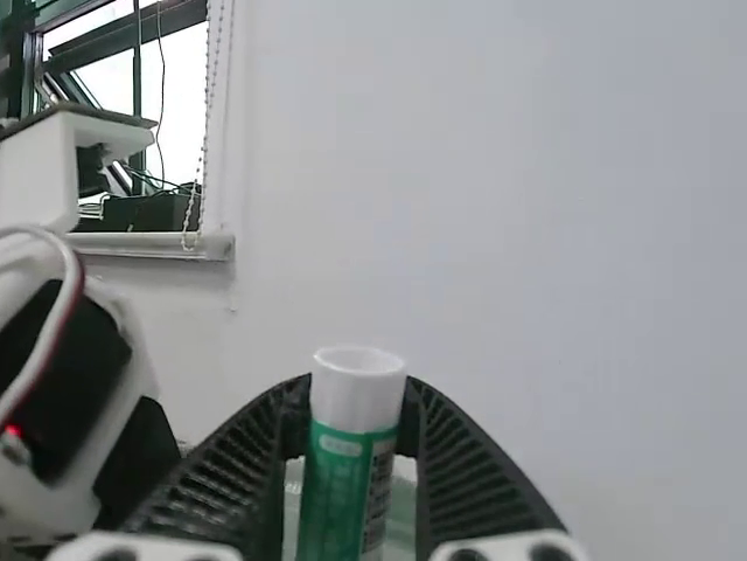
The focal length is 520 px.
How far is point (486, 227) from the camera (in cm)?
43.3
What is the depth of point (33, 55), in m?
1.213
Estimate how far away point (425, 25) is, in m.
0.456
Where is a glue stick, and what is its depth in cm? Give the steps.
Location: (348, 462)
Opposite edges: (306, 452), (393, 459)
Span in the image = √((393 - 306)² + (459 - 452)²) = 87 px
Actual span ≈ 1.9 cm
Depth = focal length × actual span / span in the image = 520 × 1.9 / 87 = 11.4 cm
